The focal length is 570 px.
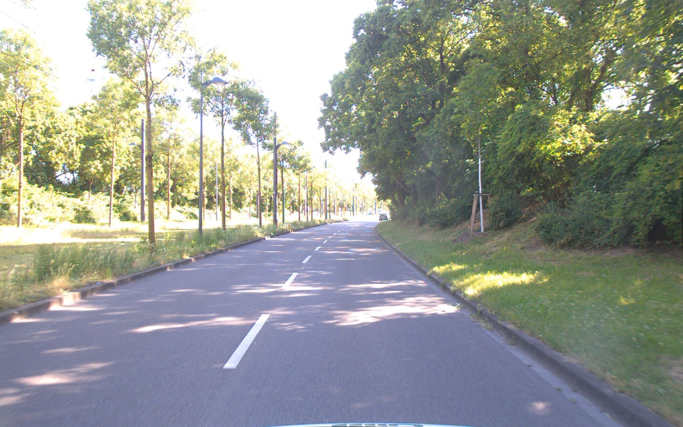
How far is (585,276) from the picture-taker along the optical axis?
421 inches

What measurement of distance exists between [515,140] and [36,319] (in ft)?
42.7

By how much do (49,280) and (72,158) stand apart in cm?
4979

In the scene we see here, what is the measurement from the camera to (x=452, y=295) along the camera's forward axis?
1100cm

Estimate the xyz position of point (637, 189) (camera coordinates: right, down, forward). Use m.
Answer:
(6.54, -0.43, 12.94)

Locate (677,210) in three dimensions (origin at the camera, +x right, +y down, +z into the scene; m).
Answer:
(7.14, 0.00, 12.41)

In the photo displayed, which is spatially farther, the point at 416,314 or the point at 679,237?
the point at 679,237

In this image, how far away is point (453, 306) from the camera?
31.7 feet

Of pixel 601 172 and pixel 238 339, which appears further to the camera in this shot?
pixel 601 172

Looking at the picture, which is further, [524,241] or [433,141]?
[433,141]

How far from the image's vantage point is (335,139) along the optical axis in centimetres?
3900

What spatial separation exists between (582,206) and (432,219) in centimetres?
1227

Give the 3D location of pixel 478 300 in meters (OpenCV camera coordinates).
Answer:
(2.15, 1.40, 9.36)

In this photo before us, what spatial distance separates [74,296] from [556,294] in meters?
7.73

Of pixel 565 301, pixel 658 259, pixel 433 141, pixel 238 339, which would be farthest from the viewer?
pixel 433 141

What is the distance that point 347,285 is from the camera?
482 inches

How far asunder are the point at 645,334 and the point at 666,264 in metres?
6.85

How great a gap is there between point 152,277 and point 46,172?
49.6m

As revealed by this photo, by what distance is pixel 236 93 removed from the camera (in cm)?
2493

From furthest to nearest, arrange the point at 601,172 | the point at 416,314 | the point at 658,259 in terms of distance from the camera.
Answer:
the point at 601,172, the point at 658,259, the point at 416,314

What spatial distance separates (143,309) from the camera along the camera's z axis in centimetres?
900

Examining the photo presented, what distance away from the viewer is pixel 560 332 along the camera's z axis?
6.45m

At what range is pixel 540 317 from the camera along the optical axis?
7.32 m
